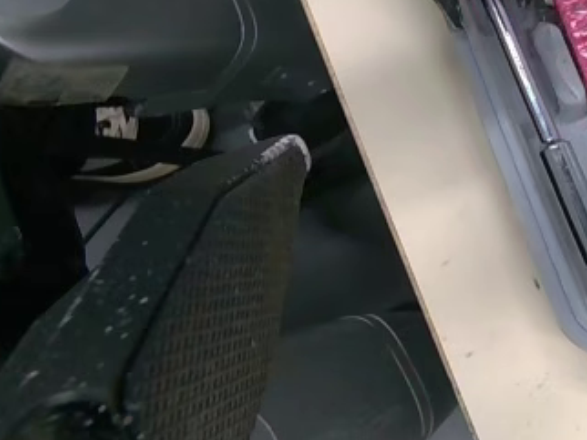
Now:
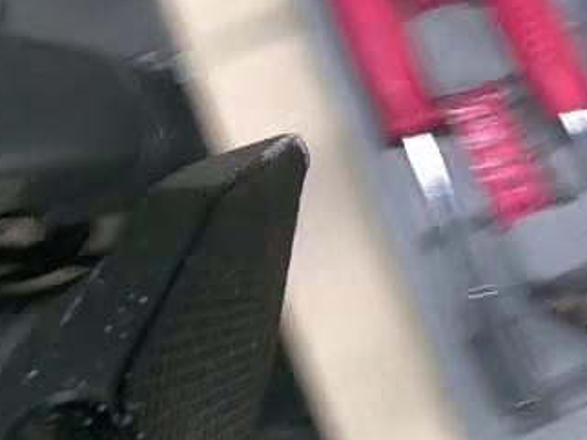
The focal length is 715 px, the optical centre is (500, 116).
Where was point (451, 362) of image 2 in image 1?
[546, 250]
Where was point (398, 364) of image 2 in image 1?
[491, 250]
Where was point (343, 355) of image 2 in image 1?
[436, 239]
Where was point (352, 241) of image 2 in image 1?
[446, 128]
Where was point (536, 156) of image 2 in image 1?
out of view
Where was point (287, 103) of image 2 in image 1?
out of view
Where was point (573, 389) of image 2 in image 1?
out of view
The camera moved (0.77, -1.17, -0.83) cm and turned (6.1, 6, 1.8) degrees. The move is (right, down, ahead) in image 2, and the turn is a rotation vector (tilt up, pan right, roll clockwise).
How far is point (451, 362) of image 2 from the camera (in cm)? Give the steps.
Match in image 1: (546, 250)
Lens distortion: small
Without the rotation = (546, 250) rotated by (-6.1, -6, -1.8) degrees = (477, 330)
Parallax in y = 330 − 362 = -32 px
Pixels from centre = 330 − 116 = 214 px
Depth = (focal length × move down − pixels from centre × move ahead) / parallax = (715 × (-1.17) − 214 × (-0.83)) / (-32) = (-836.55 − (-177.62)) / (-32) = -658.93 / (-32) = 20.6 cm
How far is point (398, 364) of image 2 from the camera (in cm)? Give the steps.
Match in image 1: (491, 250)
Lens distortion: small
Without the rotation = (491, 250) rotated by (-6.1, -6, -1.8) degrees = (420, 333)
Parallax in y = 333 − 364 = -31 px
Pixels from centre = 333 − 116 = 217 px
Depth = (focal length × move down − pixels from centre × move ahead) / parallax = (715 × (-1.17) − 217 × (-0.83)) / (-31) = (-836.55 − (-180.11)) / (-31) = -656.44 / (-31) = 21.2 cm
